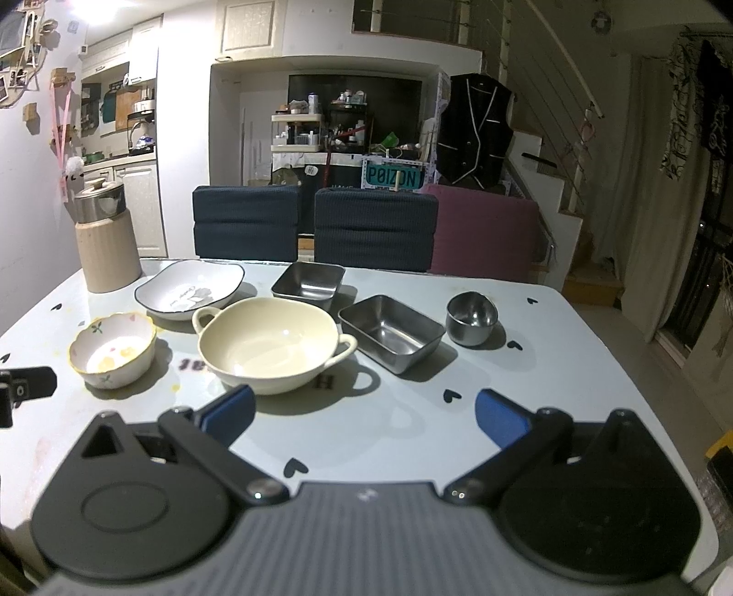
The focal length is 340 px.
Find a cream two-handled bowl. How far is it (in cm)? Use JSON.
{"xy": [270, 344], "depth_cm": 46.9}
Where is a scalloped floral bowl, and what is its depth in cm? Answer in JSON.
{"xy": [112, 355], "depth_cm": 39.6}
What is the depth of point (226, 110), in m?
1.961
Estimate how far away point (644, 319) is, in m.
1.915
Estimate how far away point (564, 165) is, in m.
1.846
